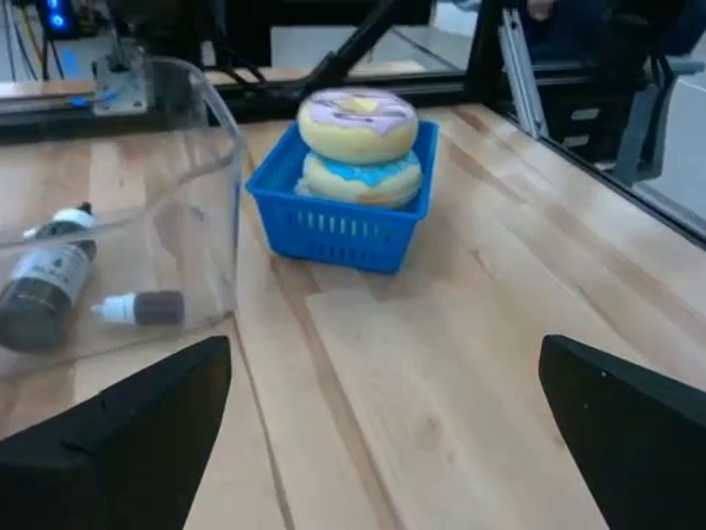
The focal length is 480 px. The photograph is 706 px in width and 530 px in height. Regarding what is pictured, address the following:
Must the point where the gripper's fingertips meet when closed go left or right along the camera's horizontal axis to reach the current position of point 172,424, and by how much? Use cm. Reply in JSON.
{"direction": "left", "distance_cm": 3.8}

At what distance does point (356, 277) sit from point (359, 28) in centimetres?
31.9

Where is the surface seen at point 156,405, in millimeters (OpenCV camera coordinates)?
(-30, 22, 72)

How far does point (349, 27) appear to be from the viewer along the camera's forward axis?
33.06 inches

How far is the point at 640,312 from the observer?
1.033ft

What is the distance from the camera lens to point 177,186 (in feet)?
0.706

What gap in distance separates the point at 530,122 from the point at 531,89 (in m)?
0.040

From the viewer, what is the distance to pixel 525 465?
224 millimetres

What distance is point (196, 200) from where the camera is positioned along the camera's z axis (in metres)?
0.224

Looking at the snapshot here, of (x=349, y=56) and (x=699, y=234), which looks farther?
(x=349, y=56)

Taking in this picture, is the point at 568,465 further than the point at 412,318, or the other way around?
the point at 412,318

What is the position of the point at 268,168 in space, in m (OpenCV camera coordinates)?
(-0.057, -0.064, 0.319)

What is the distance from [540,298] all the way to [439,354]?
93 millimetres

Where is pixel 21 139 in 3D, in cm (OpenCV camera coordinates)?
(-30.9, -11.7, 43.5)

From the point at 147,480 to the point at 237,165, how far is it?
0.585 ft

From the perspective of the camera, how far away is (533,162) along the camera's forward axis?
48.2 cm

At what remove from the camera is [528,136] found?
0.536m

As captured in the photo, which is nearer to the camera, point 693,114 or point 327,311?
point 327,311

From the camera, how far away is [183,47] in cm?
45.7

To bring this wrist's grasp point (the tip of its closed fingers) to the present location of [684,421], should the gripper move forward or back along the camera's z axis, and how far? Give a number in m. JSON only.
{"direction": "back", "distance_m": 0.041}

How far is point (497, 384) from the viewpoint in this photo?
26.0cm

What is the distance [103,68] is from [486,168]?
43.8 centimetres

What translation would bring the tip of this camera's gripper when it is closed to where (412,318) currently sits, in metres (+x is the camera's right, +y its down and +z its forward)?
(0.028, 0.013, 0.186)

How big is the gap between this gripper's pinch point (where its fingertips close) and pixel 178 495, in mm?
52

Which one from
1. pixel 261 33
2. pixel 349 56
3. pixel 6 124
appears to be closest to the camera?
pixel 6 124

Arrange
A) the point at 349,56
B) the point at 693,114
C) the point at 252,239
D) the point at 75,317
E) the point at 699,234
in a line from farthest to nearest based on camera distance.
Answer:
the point at 693,114 > the point at 349,56 > the point at 699,234 > the point at 252,239 > the point at 75,317

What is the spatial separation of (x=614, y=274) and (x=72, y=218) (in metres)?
0.370
